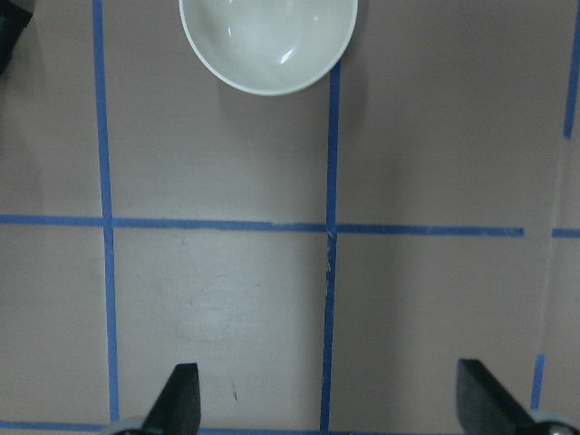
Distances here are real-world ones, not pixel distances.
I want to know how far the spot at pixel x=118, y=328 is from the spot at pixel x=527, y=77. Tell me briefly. About 0.508 metres.
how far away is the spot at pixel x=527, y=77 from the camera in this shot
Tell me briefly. 0.425 metres or so.
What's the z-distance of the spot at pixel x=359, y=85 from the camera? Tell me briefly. Depth: 0.427 metres.
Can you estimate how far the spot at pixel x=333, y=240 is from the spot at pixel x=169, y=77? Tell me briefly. roughly 0.238 metres
